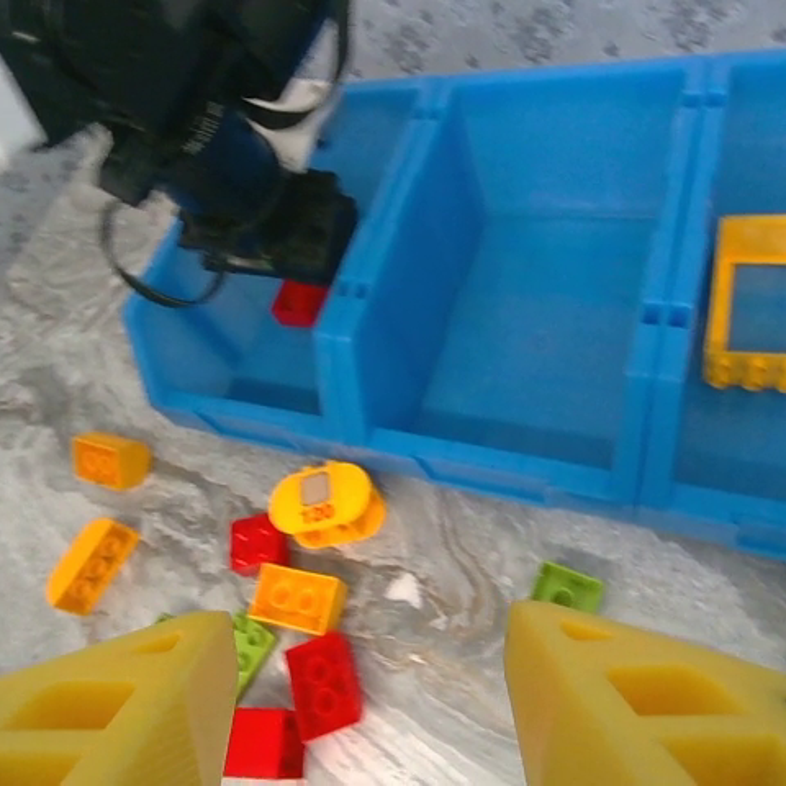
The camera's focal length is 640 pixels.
[request] In the left-right direction, how far is the green brick at 562,585 from the fingers? (in inches)
[reply] right by 3.9
[request] Tell me how far the end effector's fingertips are from the bright blue plastic three-compartment tray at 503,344. (in inches)
[reply] 13.6
[request] gripper pushed 4in where it points... still short of the green brick at 562,585?
[reply] yes
